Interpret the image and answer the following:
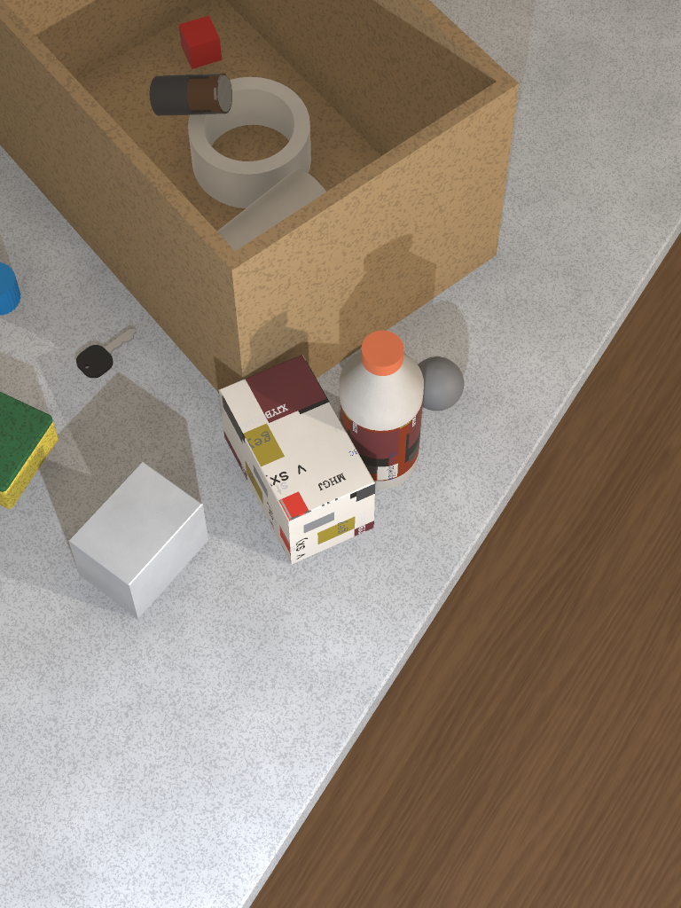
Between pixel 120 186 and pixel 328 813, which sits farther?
pixel 328 813

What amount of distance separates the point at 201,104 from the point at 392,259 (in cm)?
22.9

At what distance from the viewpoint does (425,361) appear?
1.40 metres

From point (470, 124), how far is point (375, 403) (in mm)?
214

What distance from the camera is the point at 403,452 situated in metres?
1.35

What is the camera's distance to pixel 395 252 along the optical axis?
53.84 inches

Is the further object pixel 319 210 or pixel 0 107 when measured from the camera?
pixel 0 107

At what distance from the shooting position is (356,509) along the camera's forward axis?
1.33m

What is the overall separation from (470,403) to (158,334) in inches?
10.23

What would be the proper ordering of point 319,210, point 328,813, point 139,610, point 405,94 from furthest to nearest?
point 328,813 > point 405,94 > point 139,610 > point 319,210

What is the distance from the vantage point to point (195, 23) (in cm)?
157.2

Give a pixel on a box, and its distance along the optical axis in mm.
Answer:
[139, 539], 1303 mm

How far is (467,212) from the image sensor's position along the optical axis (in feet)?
4.59

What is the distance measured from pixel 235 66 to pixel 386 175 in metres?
0.37

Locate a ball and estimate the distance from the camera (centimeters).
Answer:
(441, 383), 139.1 centimeters

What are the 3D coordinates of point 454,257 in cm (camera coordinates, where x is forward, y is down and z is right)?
(144.4, -15.8, 9.2)

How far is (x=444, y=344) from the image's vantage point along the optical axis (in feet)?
4.77

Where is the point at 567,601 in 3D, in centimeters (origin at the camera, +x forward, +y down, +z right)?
(203.8, 16.8, 25.8)

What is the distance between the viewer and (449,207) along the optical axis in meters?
1.37
